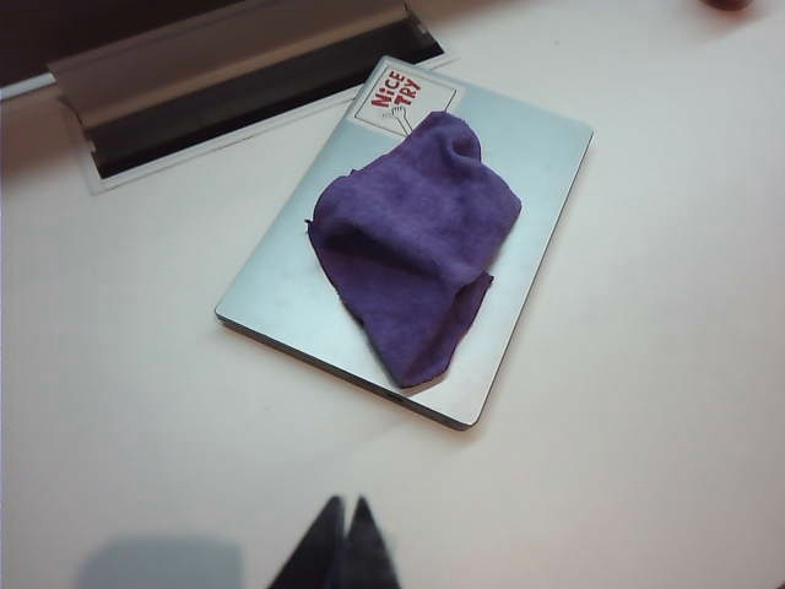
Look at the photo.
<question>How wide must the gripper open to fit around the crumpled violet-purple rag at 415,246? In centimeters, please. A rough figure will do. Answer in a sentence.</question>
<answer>The estimated width of the crumpled violet-purple rag at 415,246 is 17 cm.</answer>
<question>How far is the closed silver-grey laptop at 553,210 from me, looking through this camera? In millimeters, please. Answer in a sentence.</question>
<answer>In this image, the depth of the closed silver-grey laptop at 553,210 is roughly 498 mm.</answer>
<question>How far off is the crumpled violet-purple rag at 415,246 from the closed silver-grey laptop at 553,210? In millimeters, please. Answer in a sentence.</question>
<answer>The segment joining the closed silver-grey laptop at 553,210 and the crumpled violet-purple rag at 415,246 has a length of 160 mm.</answer>
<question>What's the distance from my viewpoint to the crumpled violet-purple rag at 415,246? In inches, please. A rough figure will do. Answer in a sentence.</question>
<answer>The crumpled violet-purple rag at 415,246 lies at roughly 16 in from the camera.</answer>
